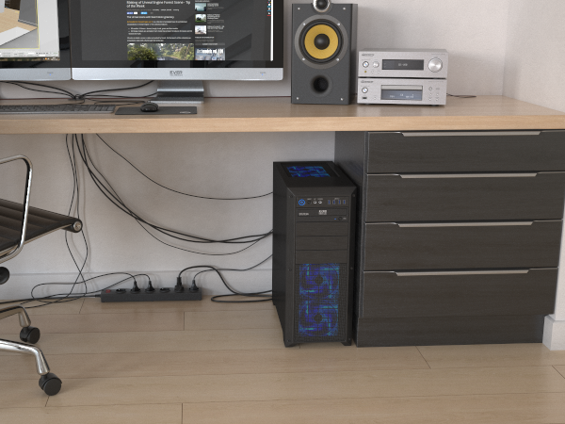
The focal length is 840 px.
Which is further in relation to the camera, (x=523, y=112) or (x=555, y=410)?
(x=523, y=112)

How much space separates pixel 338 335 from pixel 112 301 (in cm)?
91

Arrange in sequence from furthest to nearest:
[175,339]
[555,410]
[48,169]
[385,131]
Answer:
[48,169] > [175,339] > [385,131] > [555,410]

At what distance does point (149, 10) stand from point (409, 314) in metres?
1.31

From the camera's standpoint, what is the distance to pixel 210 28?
2794mm

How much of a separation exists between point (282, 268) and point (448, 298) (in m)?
0.53

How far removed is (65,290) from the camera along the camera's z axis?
10.2 ft

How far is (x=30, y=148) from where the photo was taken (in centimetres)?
298

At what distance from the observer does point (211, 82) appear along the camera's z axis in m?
3.00

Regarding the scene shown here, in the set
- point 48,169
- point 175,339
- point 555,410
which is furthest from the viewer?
point 48,169

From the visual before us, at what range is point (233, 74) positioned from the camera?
9.23ft

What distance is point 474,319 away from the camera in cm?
272

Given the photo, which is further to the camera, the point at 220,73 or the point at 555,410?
the point at 220,73

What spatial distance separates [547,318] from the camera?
2.73 meters

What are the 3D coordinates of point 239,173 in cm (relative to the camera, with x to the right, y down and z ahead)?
(-16, -14, 309)

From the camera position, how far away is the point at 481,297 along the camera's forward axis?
2660mm

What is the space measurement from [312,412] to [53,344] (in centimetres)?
93

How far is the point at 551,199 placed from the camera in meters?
2.61

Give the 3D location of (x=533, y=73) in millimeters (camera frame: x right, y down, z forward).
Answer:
(838, -465, 2841)

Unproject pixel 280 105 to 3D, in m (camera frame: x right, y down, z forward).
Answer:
(-0.01, -0.35, 2.77)

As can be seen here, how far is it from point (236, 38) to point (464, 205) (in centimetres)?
93

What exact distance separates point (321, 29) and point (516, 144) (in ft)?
2.38

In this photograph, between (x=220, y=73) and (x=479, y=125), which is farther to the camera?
(x=220, y=73)
